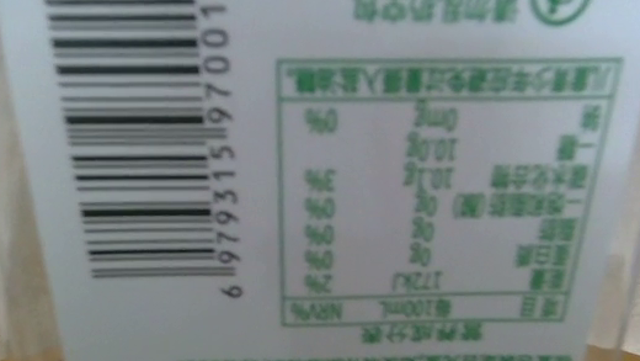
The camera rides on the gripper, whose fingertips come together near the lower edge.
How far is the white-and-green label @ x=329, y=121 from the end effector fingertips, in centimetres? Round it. approximately 6 cm
